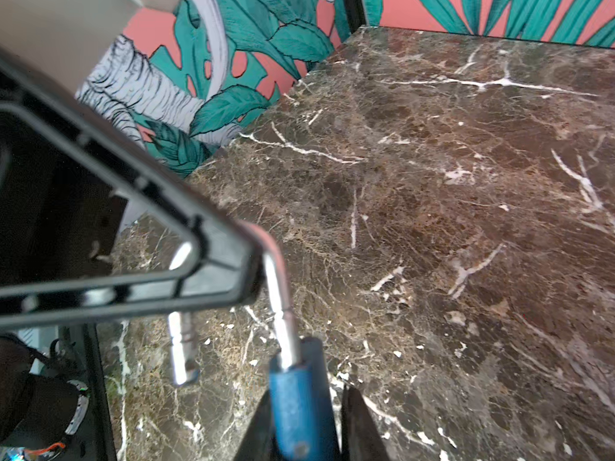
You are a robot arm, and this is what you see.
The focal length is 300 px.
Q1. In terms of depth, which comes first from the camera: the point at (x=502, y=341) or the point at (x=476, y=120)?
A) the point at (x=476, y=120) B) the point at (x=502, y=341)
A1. B

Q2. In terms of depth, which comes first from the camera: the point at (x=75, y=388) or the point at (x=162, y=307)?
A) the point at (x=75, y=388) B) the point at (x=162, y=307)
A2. B

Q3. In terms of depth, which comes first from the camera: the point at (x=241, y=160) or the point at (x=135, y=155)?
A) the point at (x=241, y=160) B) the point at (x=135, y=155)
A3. B

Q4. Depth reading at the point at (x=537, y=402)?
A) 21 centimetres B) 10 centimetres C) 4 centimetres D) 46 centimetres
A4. A

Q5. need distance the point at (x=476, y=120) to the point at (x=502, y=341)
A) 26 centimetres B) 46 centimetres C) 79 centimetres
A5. A

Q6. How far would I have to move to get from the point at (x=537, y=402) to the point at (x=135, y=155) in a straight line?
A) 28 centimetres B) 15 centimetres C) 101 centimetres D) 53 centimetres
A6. A

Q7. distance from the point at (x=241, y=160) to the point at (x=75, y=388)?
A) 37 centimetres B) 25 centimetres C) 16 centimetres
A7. A

